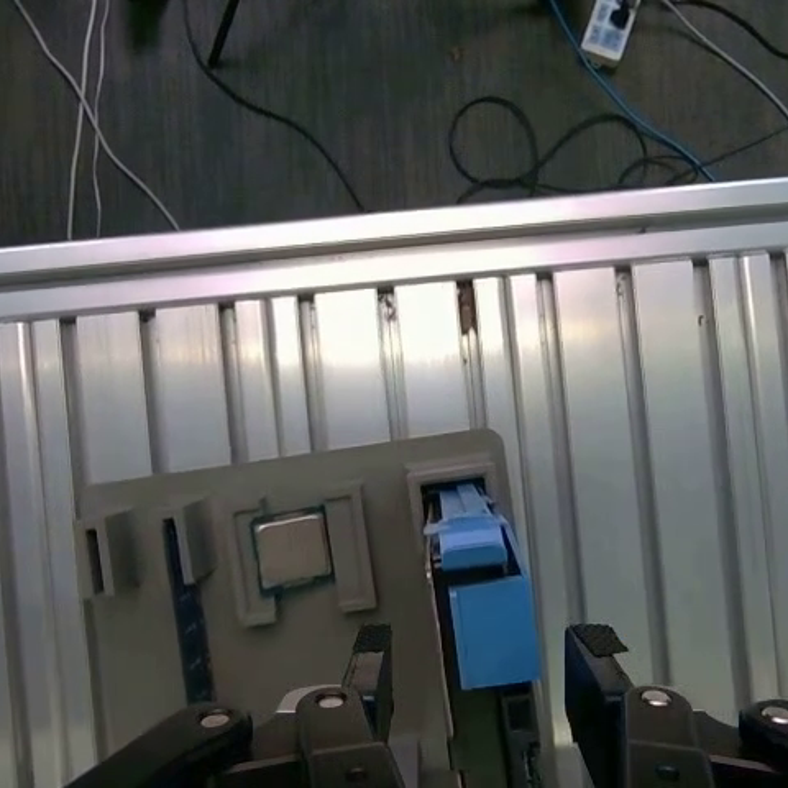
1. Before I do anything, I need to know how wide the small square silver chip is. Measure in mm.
32
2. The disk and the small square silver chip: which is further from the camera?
small square silver chip
